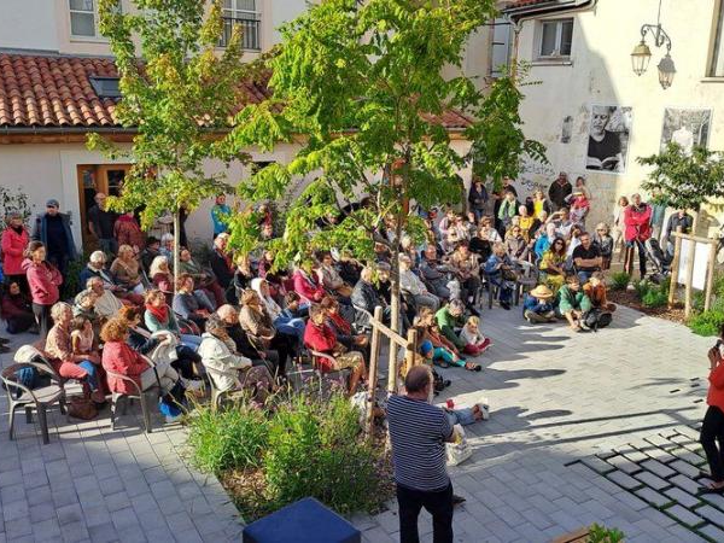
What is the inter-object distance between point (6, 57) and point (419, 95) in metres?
12.7

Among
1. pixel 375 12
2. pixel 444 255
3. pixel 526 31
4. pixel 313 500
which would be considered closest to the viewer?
pixel 313 500

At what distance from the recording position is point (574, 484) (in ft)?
24.8

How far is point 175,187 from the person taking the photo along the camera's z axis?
10636 mm

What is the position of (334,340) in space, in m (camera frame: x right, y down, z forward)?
(-0.35, 0.91, 9.53)

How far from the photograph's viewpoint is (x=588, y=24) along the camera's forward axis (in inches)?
800

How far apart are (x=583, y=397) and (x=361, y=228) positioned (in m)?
4.55

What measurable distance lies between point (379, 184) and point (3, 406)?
5.50 metres

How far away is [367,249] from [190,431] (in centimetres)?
294

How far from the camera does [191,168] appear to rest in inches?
434

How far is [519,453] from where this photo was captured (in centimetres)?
823

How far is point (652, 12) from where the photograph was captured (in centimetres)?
1857

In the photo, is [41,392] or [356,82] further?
[41,392]

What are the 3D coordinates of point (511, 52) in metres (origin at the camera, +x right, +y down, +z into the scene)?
(5.14, -7.54, 24.76)

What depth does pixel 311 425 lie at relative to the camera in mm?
7185

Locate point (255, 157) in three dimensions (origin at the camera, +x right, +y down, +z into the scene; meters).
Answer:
(-2.46, -2.63, 16.76)

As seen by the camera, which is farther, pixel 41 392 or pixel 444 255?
pixel 444 255

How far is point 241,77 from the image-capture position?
36.5ft

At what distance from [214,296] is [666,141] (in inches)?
510

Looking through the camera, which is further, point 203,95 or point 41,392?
point 203,95

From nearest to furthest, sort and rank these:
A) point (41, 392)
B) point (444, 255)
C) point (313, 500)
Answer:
point (313, 500), point (41, 392), point (444, 255)

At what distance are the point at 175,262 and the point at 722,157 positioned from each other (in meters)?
10.3

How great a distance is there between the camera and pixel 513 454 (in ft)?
26.9
